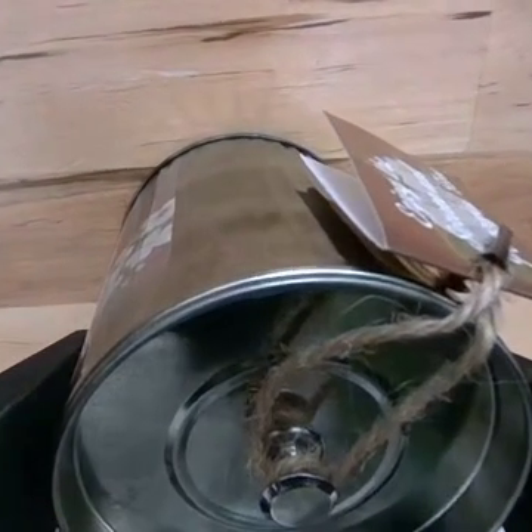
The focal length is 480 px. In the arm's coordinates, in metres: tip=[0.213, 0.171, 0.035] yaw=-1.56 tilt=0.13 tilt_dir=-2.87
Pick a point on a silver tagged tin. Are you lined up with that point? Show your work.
Silver tagged tin: pixel (296, 368)
Where the gripper would land: (276, 348)
Error right in the picture ≈ -0.002 m
Error up in the picture ≈ 0.021 m (measured parallel to the ground, though from here the point appears below the landing spot)
Picture right, in the arm's axes = (cos(yaw), sin(yaw)) = (cos(-1.56), sin(-1.56)) = (0.011, -1.000)
Picture up, in the arm's axes = (-sin(yaw), cos(yaw)) = (1.000, 0.011)
Move = error right × picture right + error up × picture up = -0.002 × (0.011, -1.000) + 0.021 × (1.000, 0.011) = (0.021, 0.002) m
Goal = tip + move = (0.213, 0.171) + (0.021, 0.002) = (0.234, 0.173) m
Length of the move = √(0.021² + 0.002²) = 0.021 m
Lined up (within 0.02 m)? 0.021 ≥ 0.02, so no
